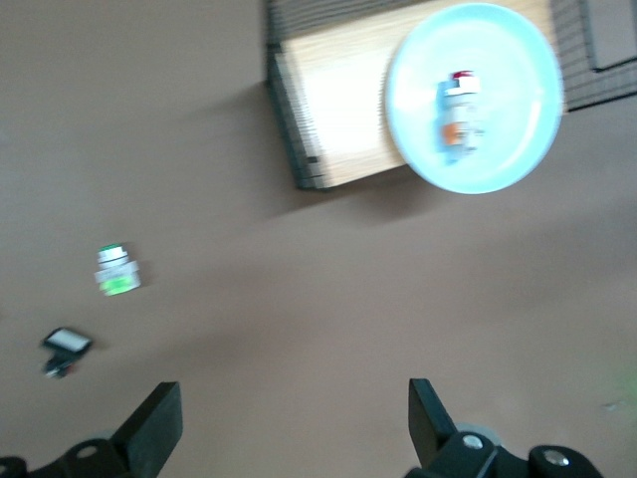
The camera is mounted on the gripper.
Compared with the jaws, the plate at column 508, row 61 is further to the right in the image.
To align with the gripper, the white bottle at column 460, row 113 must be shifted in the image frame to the left.
